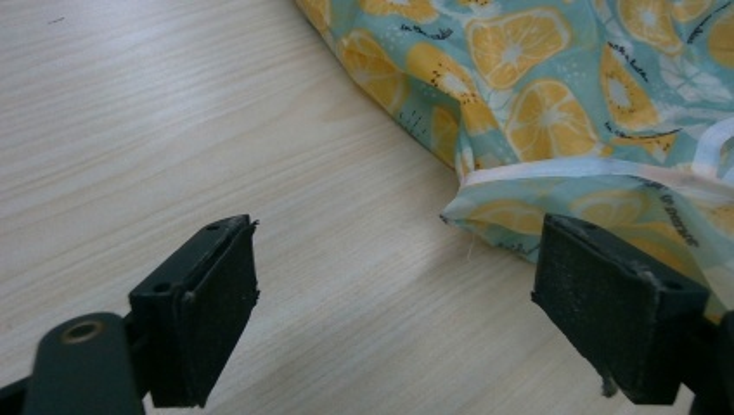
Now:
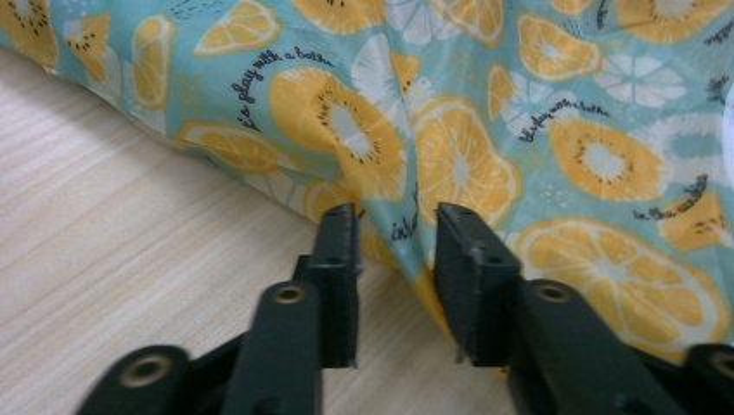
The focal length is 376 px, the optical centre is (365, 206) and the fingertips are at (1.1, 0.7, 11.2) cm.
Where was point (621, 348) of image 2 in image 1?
[669, 272]
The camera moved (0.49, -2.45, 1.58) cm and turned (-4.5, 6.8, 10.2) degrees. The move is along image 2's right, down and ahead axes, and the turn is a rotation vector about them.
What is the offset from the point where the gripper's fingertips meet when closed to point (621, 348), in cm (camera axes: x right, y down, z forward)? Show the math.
In image 1: (669, 272)
Lens distortion: small
Without the rotation = (669, 272) rotated by (4.5, -6.8, -10.2) degrees = (604, 192)
Disparity in y = 192 - 348 = -156 px
Pixels from centre = 192 - 206 = -14 px
Depth = (focal length · move down - pixels from centre · move ahead) / disparity = (376 · (-2.45) - (-14) · 1.58) / (-156) = (-921.2 - (-22.12)) / (-156) = -899.08 / (-156) = 5.8 cm
Right of the camera = (x - centre x) · depth / focal length = (621 - 365) · 5.8 / 376 = 3.9 cm
Down from the camera = (y - centre y) · depth / focal length = (348 - 206) · 5.8 / 376 = 2.2 cm
Offset = (right, down, depth) - fingertips = (3.9, 2.2, 5.8) - (1.1, 0.7, 11.2) = (2.8, 1.5, -5.4) cm
If I closed now, would that point be between the fingertips? no
